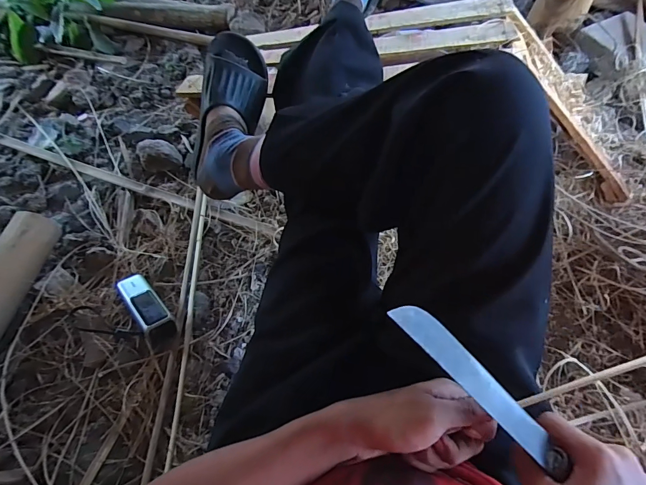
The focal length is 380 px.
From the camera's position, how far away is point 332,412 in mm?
325

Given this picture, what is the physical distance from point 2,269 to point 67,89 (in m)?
0.717

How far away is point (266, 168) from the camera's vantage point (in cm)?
49.5

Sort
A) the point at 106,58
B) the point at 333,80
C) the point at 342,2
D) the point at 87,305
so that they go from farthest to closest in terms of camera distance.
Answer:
the point at 106,58 > the point at 87,305 > the point at 342,2 > the point at 333,80

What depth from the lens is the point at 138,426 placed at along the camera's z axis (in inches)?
25.06

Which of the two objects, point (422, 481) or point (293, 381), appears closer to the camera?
point (422, 481)

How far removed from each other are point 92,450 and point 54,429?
7.5 centimetres

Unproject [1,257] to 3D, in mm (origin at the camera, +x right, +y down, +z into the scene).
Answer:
(-625, 30, 742)

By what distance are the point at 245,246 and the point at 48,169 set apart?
0.591 m

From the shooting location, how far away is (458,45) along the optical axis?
70.1 centimetres

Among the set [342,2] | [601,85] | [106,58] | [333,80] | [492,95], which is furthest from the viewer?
[106,58]

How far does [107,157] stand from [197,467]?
923mm

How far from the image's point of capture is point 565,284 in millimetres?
745

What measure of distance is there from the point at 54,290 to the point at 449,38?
954mm

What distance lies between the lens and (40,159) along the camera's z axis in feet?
3.312

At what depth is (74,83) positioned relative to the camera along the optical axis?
118.7 centimetres

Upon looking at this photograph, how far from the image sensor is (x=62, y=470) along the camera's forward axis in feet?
1.961

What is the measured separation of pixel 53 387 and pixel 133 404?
167mm

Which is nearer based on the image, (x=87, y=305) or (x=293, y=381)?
(x=293, y=381)

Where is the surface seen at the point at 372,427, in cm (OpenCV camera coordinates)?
(4.0, 14.9, 30.8)

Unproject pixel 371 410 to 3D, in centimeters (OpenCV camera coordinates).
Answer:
(4.0, 13.8, 31.3)

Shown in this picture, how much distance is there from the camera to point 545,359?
69.1cm

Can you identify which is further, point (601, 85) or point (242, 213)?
point (601, 85)
